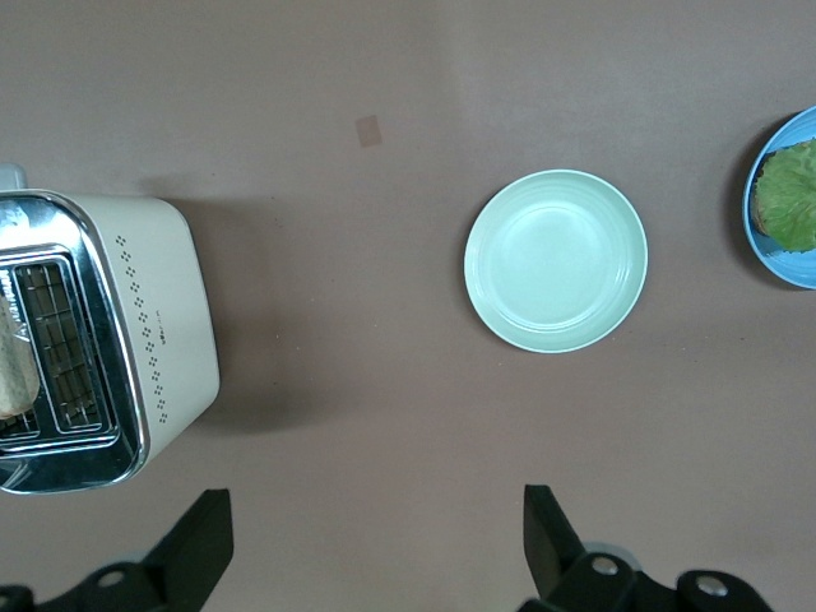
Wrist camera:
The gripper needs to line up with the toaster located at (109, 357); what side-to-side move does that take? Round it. left by 23 cm
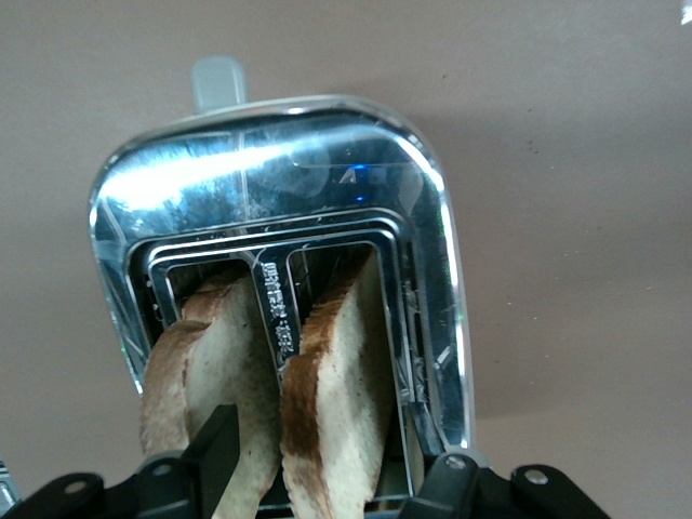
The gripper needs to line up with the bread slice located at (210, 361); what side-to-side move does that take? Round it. left by 4 cm
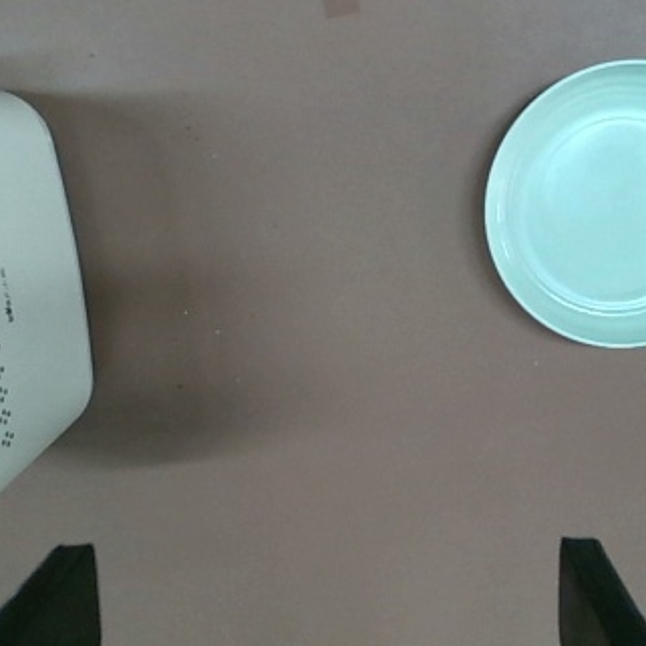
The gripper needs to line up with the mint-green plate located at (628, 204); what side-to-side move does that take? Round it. right by 18 cm
